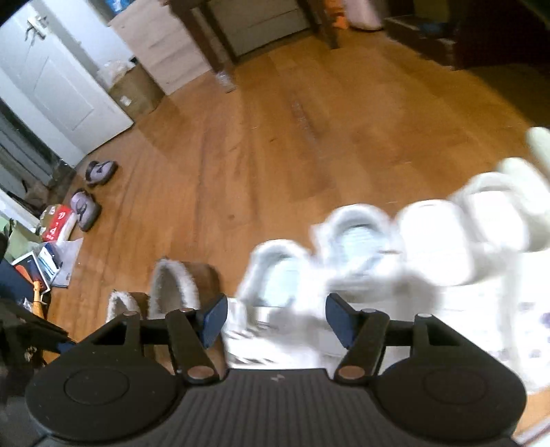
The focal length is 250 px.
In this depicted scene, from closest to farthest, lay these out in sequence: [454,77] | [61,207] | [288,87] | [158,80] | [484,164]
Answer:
[484,164]
[454,77]
[288,87]
[61,207]
[158,80]

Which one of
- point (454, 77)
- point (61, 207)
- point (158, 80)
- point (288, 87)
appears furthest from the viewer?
point (158, 80)

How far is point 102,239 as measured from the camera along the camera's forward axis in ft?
2.062

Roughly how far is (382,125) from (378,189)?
0.164 meters

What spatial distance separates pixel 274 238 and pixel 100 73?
134.8 cm

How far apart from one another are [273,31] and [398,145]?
1015mm

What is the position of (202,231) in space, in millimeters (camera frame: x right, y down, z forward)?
(-134, -10, 459)

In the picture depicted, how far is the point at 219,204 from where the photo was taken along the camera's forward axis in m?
0.480

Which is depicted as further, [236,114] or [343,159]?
[236,114]

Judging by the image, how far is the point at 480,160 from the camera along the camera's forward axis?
0.303 m

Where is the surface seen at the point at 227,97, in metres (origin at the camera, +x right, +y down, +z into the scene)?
(-0.166, -0.483, 0.777)

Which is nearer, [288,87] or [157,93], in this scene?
[288,87]

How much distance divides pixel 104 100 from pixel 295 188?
1.325 metres

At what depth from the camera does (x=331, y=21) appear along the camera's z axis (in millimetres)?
638

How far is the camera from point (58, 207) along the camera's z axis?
86.7 centimetres

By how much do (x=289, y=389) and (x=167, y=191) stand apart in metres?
0.625

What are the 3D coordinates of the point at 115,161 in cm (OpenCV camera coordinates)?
(-66.9, -31.6, 88.6)

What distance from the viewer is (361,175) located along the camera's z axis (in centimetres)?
38.2

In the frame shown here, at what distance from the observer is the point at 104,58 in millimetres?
1035

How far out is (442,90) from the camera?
0.414 metres

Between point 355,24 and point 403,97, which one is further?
point 355,24

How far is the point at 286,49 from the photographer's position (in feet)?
2.869

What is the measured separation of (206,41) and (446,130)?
30.92 inches
